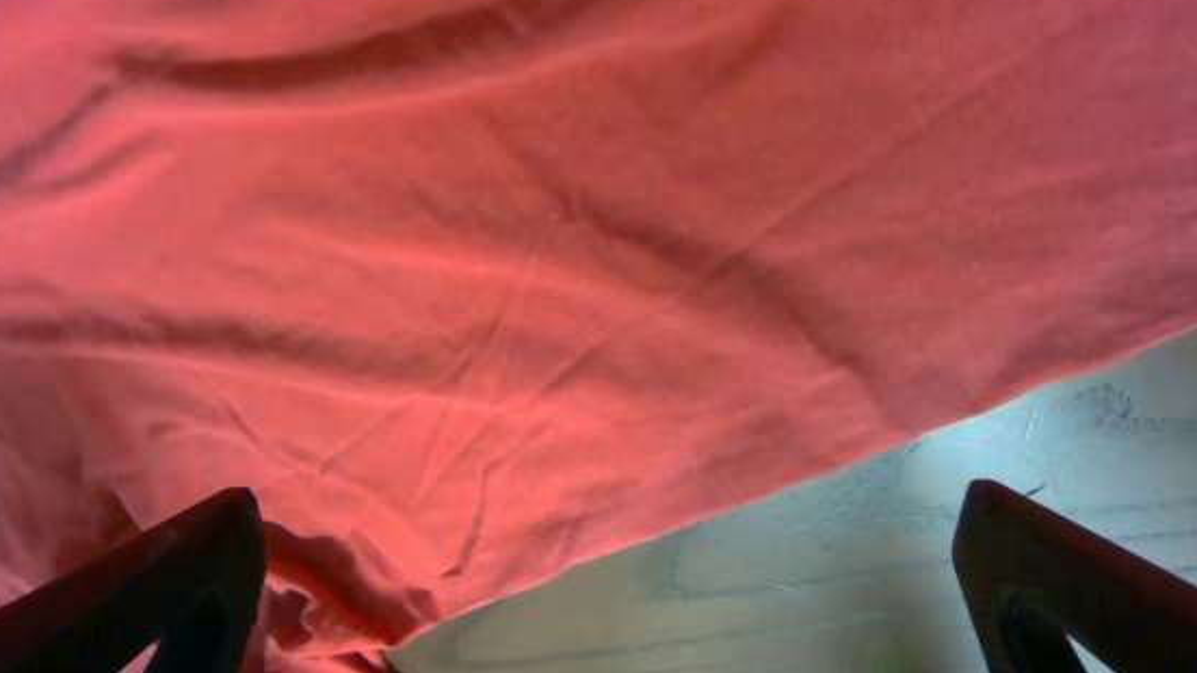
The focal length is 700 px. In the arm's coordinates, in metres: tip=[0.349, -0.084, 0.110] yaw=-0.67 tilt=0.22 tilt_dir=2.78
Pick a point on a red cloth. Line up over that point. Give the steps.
Red cloth: pixel (492, 221)
Where the gripper would land: (696, 209)
Gap right in the image ≈ -0.062 m
Gap up in the image ≈ -0.011 m
Image right, in the arm's axes = (cos(yaw), sin(yaw)) = (cos(-0.67), sin(-0.67)) = (0.784, -0.621)
Image up, in the arm's axes = (-sin(yaw), cos(yaw)) = (0.621, 0.784)
Move = gap right * image right + gap up * image up = -0.062 * (0.784, -0.621) + (-0.011) * (0.621, 0.784) = (-0.055, 0.030) m
Target = tip + move = (0.349, -0.084) + (-0.055, 0.030) = (0.294, -0.054) m
Distance to move = sqrt((-0.055)^2 + 0.030^2) = 0.063 m
Lined up to begin with (within 0.02 m)? 0.063 >= 0.02, so no
